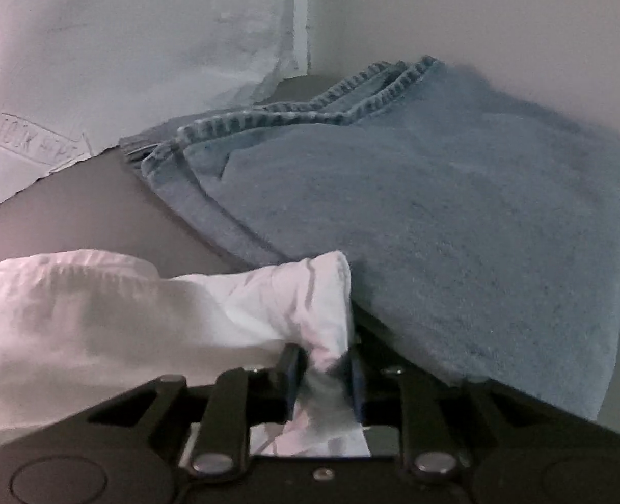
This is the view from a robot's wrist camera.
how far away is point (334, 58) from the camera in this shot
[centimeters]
Close to 45.9 centimeters.
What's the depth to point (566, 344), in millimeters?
Close to 110 millimeters.
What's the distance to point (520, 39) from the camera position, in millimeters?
The camera is 273 millimeters from point (520, 39).
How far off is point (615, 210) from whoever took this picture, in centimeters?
14.8 centimeters.
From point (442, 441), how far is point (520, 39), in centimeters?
Somewhere around 35.7 centimeters.
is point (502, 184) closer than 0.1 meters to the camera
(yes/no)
no
